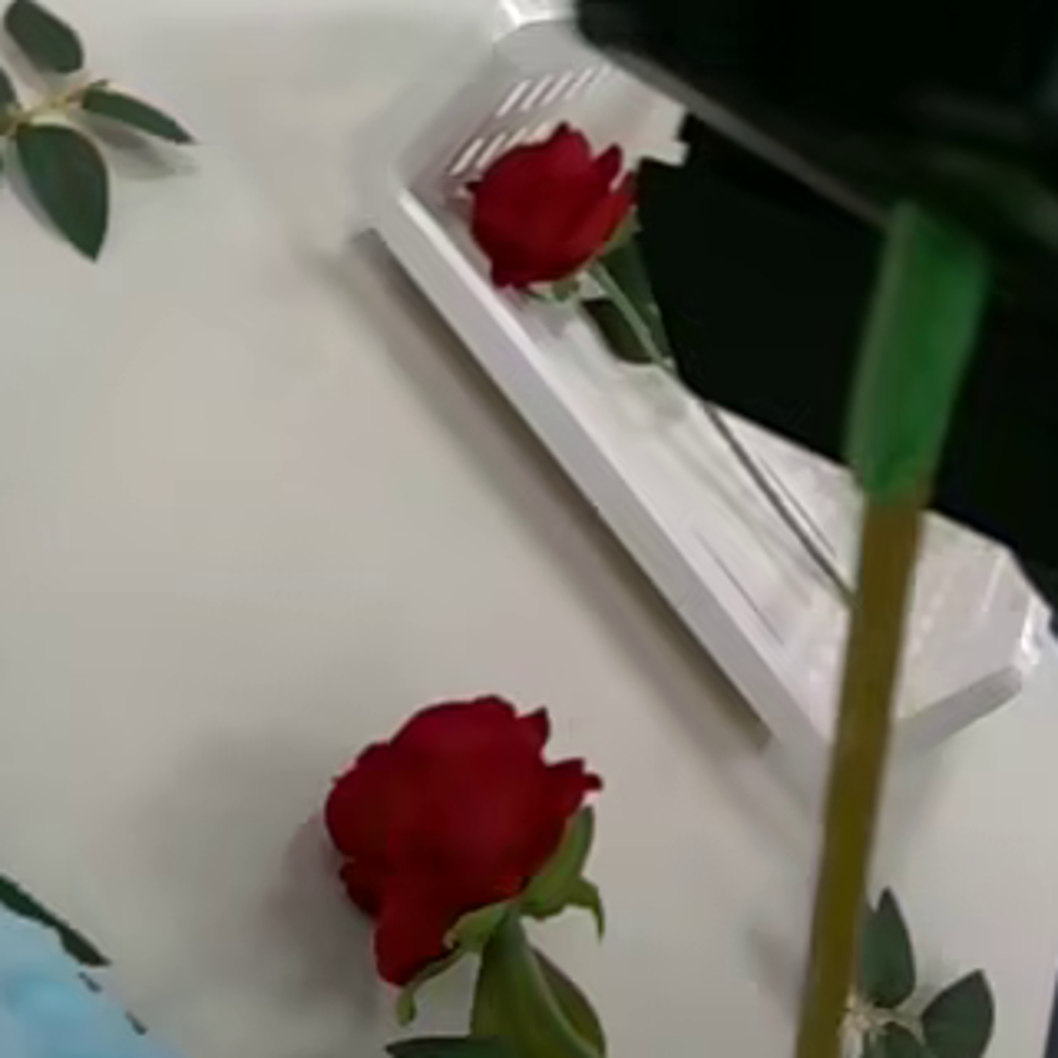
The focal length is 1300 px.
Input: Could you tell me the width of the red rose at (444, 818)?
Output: Best guess: 7.5 cm.
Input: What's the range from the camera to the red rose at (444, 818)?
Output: Depth: 37.3 cm.
